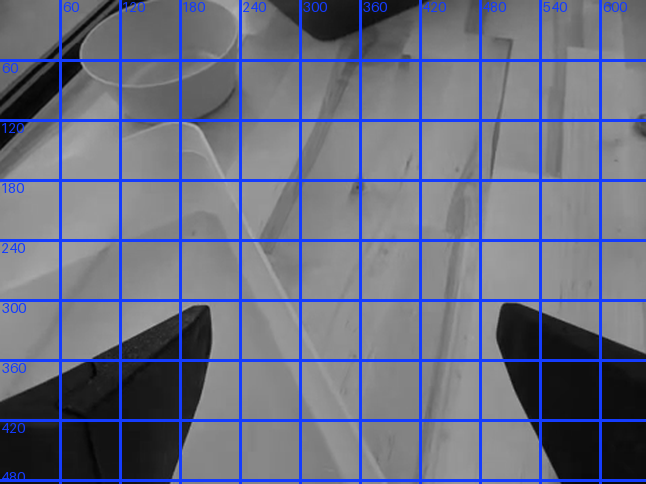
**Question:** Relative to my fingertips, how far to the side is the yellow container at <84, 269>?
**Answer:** 15.5 cm left

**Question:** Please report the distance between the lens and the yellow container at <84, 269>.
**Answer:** 27.1 cm

